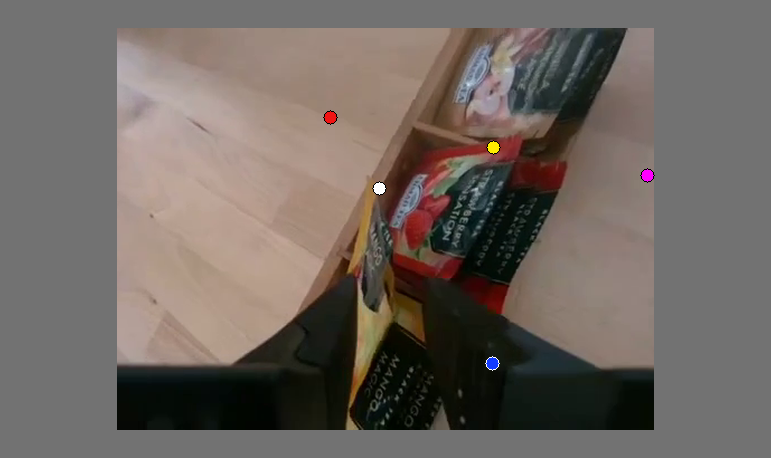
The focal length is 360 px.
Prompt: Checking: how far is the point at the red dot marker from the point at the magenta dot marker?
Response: 7.9 in.

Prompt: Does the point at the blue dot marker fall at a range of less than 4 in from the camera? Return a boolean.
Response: True

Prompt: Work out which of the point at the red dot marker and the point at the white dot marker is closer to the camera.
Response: The point at the white dot marker.

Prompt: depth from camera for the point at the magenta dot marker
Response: 7.8 in.

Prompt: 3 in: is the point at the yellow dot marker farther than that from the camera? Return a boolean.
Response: True

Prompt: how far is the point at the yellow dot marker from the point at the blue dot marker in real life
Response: 4.5 in.

